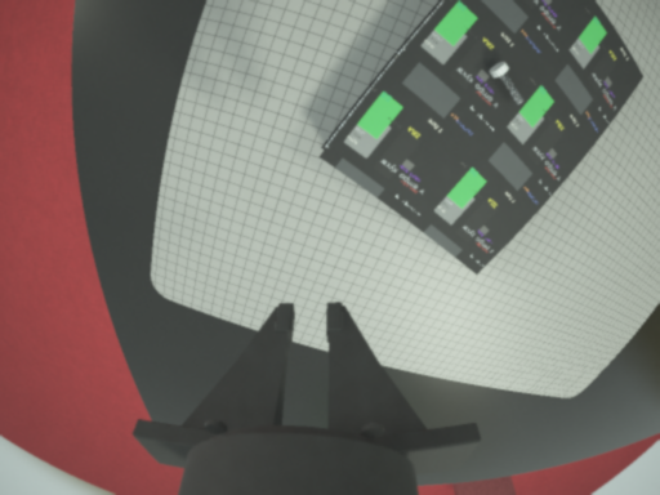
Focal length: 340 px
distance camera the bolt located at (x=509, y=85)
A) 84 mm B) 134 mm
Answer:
B) 134 mm
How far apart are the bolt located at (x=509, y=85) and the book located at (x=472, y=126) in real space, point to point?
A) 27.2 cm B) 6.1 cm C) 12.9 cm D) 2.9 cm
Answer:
D) 2.9 cm
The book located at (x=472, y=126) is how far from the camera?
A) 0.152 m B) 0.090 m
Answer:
A) 0.152 m
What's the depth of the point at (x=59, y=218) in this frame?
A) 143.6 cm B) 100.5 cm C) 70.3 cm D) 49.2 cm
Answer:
B) 100.5 cm
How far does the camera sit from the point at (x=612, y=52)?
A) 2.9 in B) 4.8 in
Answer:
B) 4.8 in
